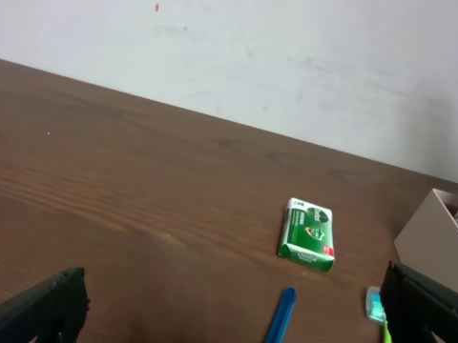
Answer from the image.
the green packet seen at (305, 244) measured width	2.2 in
